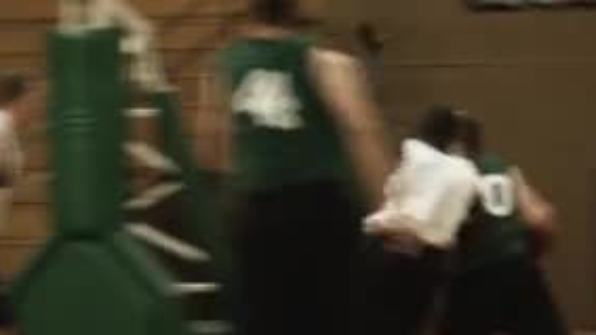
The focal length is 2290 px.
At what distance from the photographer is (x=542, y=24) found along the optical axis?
61.1ft

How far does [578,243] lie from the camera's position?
18.3 m

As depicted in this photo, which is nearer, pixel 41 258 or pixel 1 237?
pixel 41 258

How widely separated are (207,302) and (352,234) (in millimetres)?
6660

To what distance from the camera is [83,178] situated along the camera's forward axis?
45.9 feet

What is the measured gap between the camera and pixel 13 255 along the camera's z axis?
16795 millimetres

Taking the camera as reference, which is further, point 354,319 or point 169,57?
point 169,57

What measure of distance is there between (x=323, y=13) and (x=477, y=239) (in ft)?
25.2

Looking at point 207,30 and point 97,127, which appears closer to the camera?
point 97,127

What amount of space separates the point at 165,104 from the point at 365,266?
6.10 metres

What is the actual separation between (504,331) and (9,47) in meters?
8.52

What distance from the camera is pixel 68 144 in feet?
45.9

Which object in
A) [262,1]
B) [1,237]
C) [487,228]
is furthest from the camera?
[1,237]

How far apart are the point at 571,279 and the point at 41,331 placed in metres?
5.51

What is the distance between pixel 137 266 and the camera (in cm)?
1402

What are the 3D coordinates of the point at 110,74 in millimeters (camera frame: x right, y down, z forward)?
(-1140, -564, 13989)

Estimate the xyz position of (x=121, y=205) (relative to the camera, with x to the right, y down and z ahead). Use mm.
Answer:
(-1092, 234, 14183)

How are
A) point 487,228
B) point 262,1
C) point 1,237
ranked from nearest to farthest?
point 262,1 → point 487,228 → point 1,237

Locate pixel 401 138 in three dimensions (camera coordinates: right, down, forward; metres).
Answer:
(0.83, -0.24, 18.44)

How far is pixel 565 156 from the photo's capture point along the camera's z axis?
60.6 ft

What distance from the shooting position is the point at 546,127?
18.5 m

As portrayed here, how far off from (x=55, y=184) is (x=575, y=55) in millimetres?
5788

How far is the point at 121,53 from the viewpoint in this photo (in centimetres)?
1412
